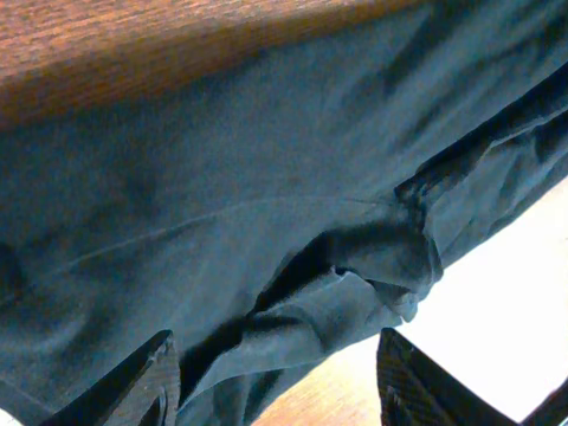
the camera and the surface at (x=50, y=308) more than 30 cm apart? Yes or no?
no
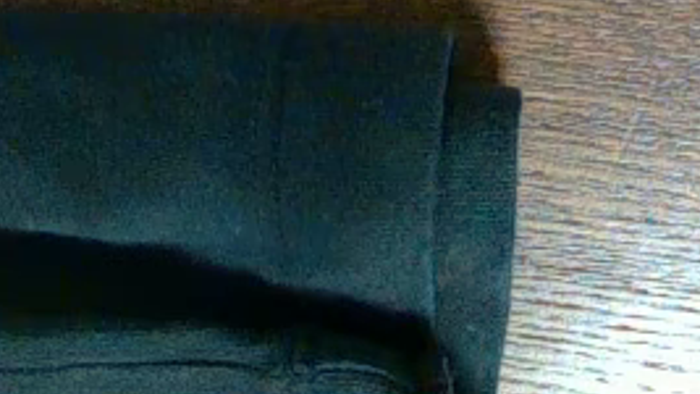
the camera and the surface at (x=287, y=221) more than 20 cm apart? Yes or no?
no
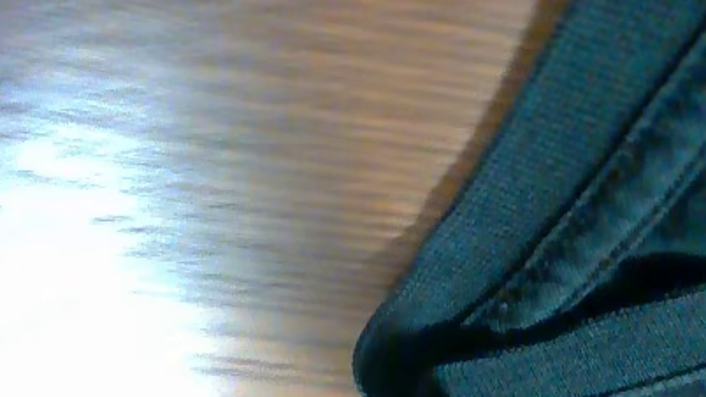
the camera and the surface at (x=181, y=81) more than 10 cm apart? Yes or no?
no
